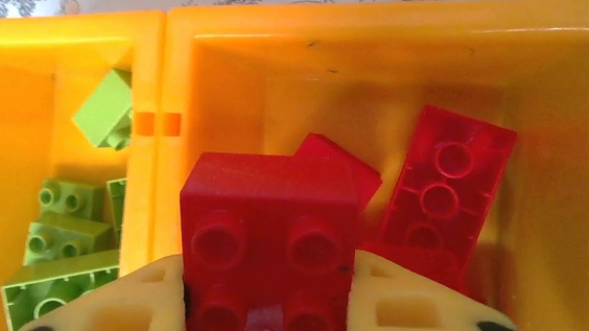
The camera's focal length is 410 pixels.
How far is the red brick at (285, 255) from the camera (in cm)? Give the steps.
Real span ≈ 3.0 cm
Endpoints: (183, 255), (353, 255)
Span in pixels = 353 − 183 = 170 px
Distance from the camera = focal length × real span / span in pixels = 410 × 3.0 / 170 = 7.2 cm
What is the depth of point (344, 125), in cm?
17.8
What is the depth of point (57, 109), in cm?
22.3
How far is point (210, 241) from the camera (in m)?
0.071
